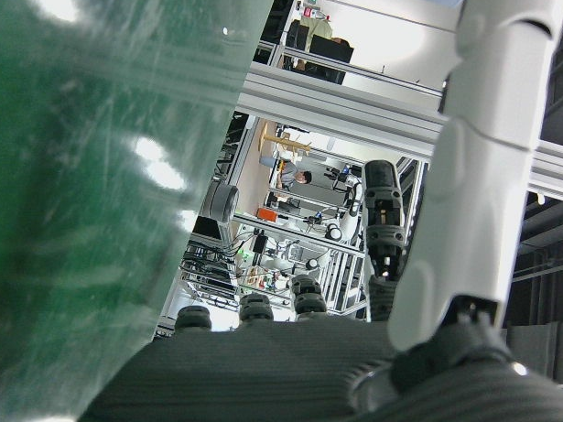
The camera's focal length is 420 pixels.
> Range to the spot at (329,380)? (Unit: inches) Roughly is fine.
About 3 inches.
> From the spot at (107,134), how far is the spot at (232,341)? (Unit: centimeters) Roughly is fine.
About 6 centimeters.
